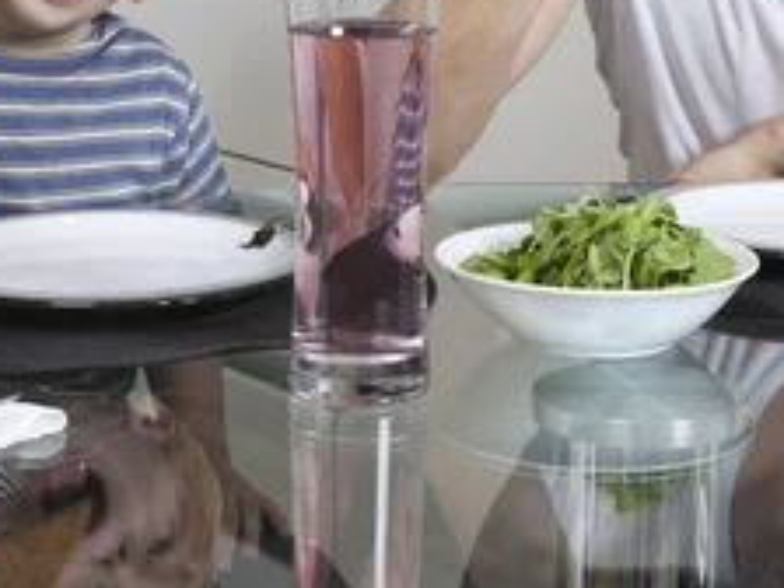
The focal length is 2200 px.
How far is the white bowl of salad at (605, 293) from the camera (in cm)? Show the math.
Edge pixels: (435, 261), (759, 261)
True size ≈ 14.4 cm
Apparent size = 759 - 435 = 324 px
Depth = focal length × true size / apparent size = 2200 × 14.4 / 324 = 97.8 cm
